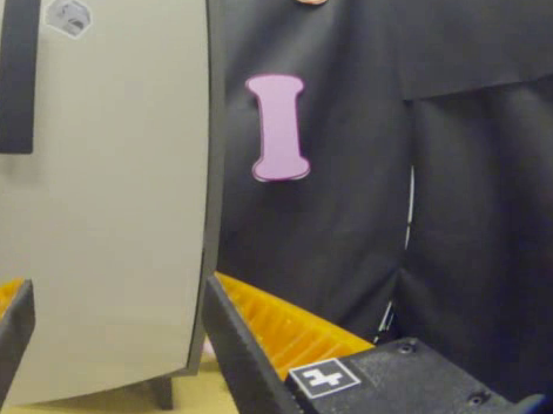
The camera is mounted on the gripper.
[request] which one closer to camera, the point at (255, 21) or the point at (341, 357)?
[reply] The point at (341, 357)
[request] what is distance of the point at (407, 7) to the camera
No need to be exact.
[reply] 97 centimeters
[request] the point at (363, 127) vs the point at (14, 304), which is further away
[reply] The point at (363, 127)
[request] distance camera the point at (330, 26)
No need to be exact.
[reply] 99 centimeters
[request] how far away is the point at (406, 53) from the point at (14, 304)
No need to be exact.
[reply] 119 centimeters
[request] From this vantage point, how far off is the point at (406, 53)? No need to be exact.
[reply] 104 centimeters
